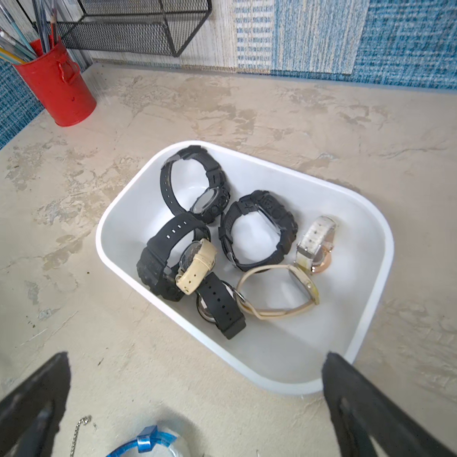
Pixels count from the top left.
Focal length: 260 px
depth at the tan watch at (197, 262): 22.6 cm
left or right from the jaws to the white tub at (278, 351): Right
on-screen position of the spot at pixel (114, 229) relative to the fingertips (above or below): Above
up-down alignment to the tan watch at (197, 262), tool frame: Down by 3.9 cm
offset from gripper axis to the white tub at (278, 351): Right by 7.2 cm, down by 10.8 cm
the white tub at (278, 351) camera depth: 22.9 cm
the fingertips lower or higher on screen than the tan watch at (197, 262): Lower
